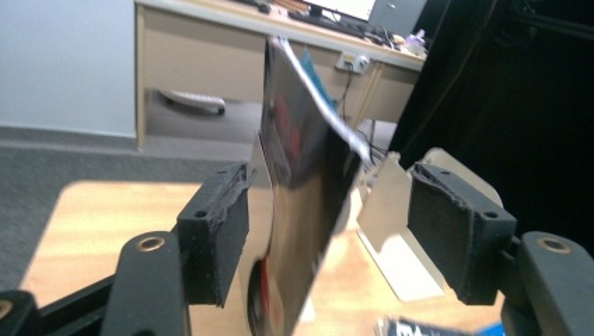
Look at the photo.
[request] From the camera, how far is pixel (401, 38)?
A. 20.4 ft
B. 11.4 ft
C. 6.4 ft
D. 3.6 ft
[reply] C. 6.4 ft
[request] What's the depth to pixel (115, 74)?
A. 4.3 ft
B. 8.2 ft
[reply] A. 4.3 ft
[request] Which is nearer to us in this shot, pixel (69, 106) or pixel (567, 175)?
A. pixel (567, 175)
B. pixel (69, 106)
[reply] A. pixel (567, 175)
